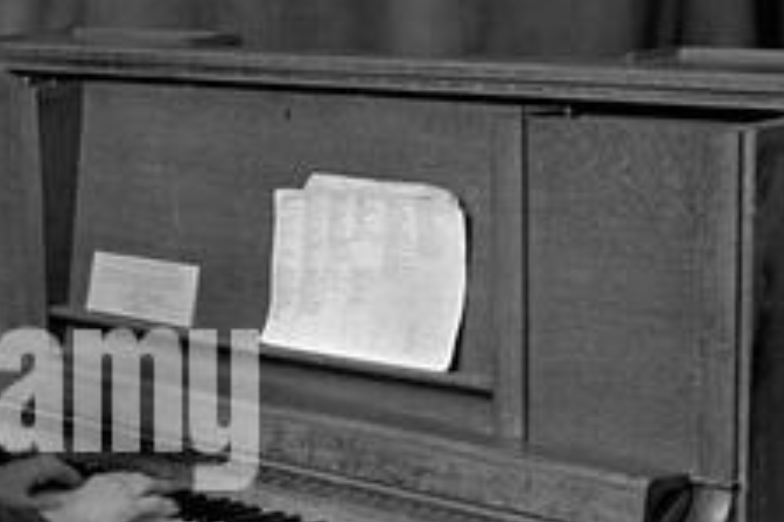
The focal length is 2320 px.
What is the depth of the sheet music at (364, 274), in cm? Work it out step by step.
Endpoints: (269, 273), (468, 273)
Actual size ≈ 24.6 cm
Size in the image = 468 - 269 = 199 px
Distance = focal length · actual size / size in the image = 2320 · 24.6 / 199 = 286.8 cm
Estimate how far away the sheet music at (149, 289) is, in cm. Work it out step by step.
Endpoints: (88, 282), (197, 299)
Actual size ≈ 15.3 cm
Size in the image = √((197 - 88)² + (299 - 282)²) = 110 px
Distance = focal length · actual size / size in the image = 2320 · 15.3 / 110 = 322.7 cm
